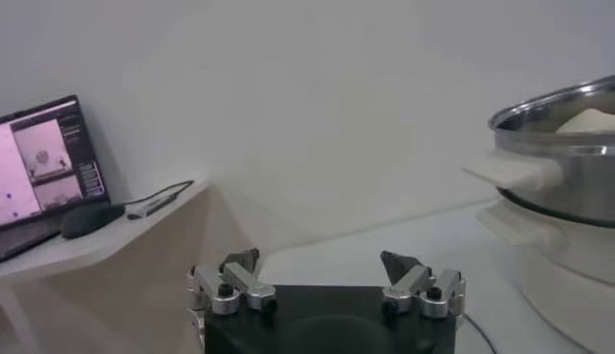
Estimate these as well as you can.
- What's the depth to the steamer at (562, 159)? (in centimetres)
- 24.3 centimetres
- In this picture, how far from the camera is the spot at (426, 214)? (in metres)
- 0.669 metres
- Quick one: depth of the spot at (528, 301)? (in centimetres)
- 35.8 centimetres
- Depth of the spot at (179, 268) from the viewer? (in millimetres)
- 788 millimetres
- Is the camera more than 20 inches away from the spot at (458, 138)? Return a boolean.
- True
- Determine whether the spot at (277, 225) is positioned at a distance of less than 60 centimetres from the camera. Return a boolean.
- False
